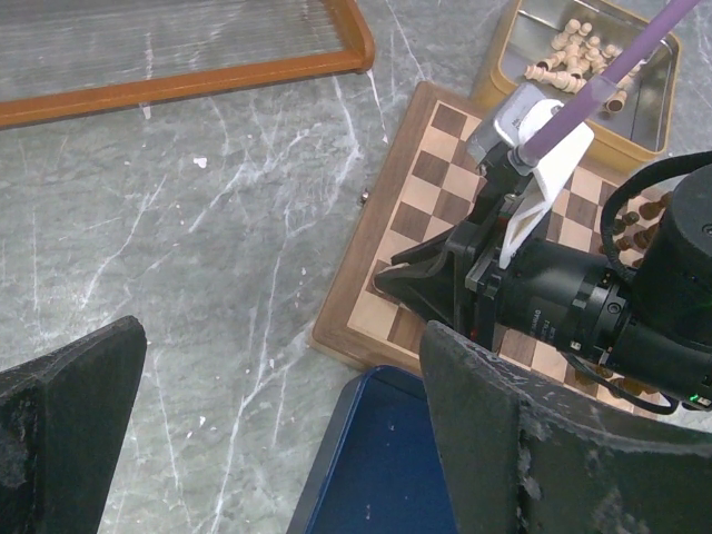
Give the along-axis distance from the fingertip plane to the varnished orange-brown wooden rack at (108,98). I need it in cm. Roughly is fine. 30 centimeters.
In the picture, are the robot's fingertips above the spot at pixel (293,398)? Yes.
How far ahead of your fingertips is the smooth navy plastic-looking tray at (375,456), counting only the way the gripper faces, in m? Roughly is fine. 0.04 meters.
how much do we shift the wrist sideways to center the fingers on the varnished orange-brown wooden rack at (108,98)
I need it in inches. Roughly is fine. Left 7 inches.
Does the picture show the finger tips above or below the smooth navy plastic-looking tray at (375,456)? Above.
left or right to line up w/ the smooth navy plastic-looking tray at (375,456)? Right.
